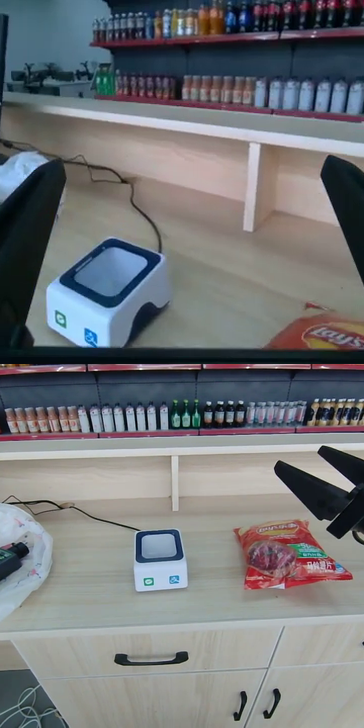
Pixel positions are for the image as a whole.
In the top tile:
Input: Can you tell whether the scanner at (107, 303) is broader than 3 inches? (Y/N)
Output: Y
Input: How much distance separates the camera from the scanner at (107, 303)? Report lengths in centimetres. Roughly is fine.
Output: around 33 centimetres
